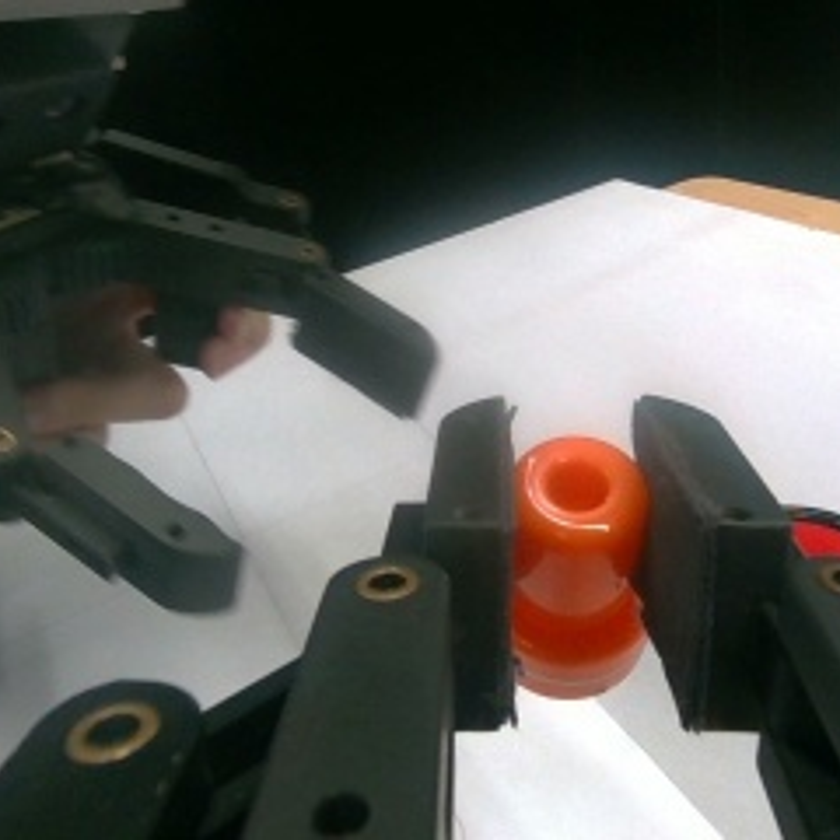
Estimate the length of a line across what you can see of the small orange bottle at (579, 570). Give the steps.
Physical size ≈ 3.2 cm
Opposite edges: (579, 439), (579, 698)
Apparent size = 698 - 439 = 259 px
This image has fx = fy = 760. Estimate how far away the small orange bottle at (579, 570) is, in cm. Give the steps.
Depth = focal length · physical size / apparent size = 760 · 3.2 / 259 = 9.4 cm
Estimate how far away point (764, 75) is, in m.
1.252
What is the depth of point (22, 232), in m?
0.166
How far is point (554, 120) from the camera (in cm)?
95.8
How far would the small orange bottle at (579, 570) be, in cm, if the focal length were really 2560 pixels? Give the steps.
Depth = focal length · physical size / apparent size = 2560 · 3.2 / 259 = 31.6 cm
